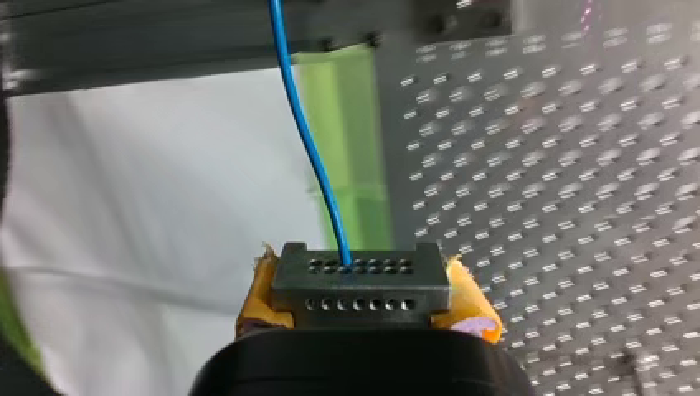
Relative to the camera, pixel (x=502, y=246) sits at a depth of 32 cm.
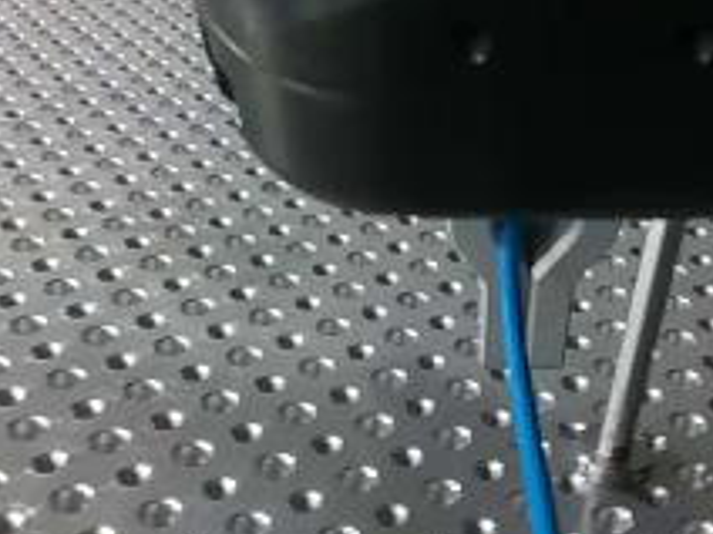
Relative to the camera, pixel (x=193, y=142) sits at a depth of 40 cm.
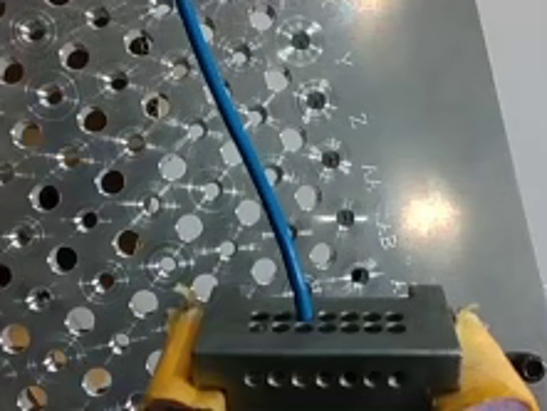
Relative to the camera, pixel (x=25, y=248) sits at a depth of 24 cm.
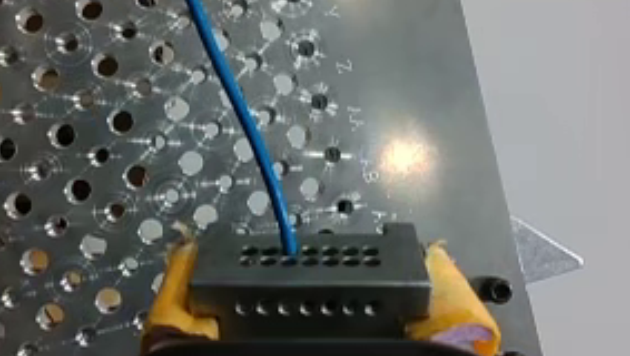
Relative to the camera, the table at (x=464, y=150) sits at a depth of 25 cm.
